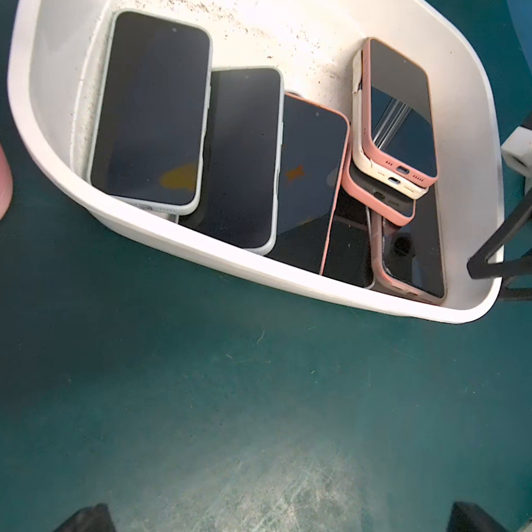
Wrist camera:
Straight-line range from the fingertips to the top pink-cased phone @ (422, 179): 0.28 meters.
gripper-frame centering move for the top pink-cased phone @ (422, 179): 0.12 meters to the right / 0.04 meters up.
